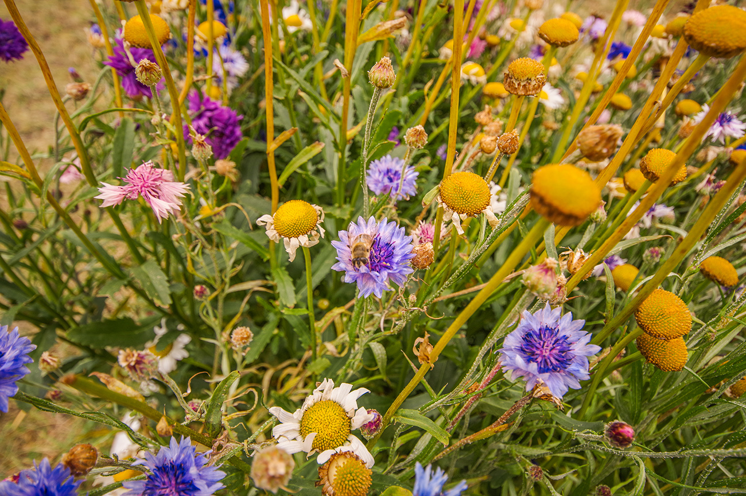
Range to the blue cornflower @ (548,351)?
199 mm
Depth to the yellow disc floret @ (564,194), please.
140 mm
Which sits further from the lens, the green leaf @ (218,405) or the pink cornflower @ (148,189)?
the pink cornflower
Estimate depth: the daisy with missing petals @ (325,423).
209 mm
Guess how far the point at (159,181) is from the lens.
250 mm
